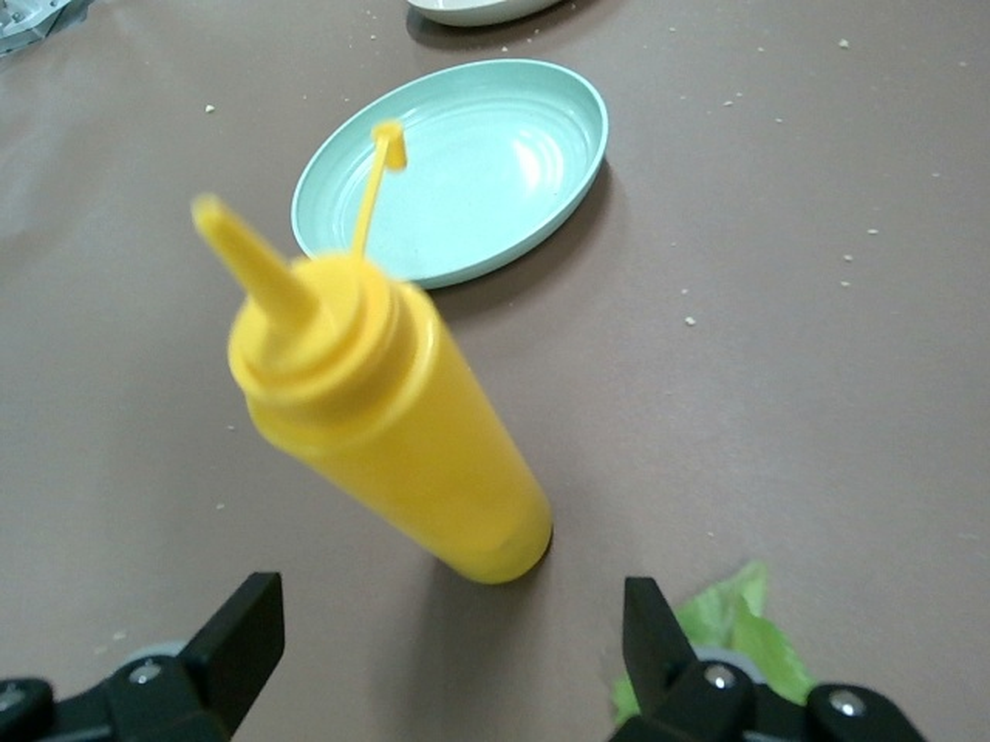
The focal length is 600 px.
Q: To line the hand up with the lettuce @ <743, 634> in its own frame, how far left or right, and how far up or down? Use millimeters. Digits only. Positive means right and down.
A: [90, 28]
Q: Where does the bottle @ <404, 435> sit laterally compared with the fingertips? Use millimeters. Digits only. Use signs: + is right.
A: -10
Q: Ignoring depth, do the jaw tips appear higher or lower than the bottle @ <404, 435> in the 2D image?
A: lower
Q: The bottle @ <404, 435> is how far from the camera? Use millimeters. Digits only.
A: 134
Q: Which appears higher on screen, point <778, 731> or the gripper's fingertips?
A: the gripper's fingertips
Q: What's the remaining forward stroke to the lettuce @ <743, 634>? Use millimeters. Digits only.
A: 25
